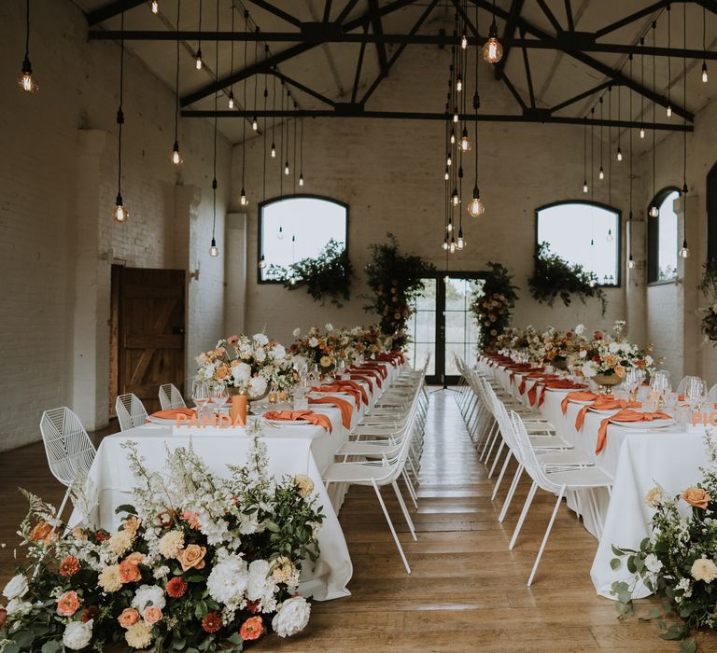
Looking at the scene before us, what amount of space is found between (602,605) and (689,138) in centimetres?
1090

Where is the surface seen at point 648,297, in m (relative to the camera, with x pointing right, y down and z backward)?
(6.25, -0.63, -13.77)

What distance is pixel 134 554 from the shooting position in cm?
256

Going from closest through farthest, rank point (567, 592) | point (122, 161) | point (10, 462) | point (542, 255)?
1. point (567, 592)
2. point (10, 462)
3. point (122, 161)
4. point (542, 255)

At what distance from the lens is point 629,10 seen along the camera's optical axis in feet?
30.0

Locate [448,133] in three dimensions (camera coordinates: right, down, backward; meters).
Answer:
(1.86, -3.99, -13.20)

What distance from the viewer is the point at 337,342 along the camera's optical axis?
6637mm

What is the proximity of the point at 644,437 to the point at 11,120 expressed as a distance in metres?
6.60

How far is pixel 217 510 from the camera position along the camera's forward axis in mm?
2625

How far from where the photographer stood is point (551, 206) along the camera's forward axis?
14.1 m

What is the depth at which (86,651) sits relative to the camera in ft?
8.71

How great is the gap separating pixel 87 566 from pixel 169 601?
0.38 meters

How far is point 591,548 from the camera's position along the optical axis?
3.91 metres

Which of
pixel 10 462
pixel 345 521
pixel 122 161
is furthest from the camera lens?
pixel 122 161

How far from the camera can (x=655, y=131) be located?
495 inches

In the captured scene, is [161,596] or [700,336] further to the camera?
[700,336]

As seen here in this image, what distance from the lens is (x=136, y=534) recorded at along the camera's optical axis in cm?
269

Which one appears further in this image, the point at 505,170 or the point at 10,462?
the point at 505,170

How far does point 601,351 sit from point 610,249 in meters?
10.4

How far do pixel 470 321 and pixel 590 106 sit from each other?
16.4 ft

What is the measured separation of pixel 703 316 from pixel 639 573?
25.9 feet

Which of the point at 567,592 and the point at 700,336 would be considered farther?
the point at 700,336

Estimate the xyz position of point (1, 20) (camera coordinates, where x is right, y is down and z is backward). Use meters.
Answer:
(-3.56, -3.06, -6.36)
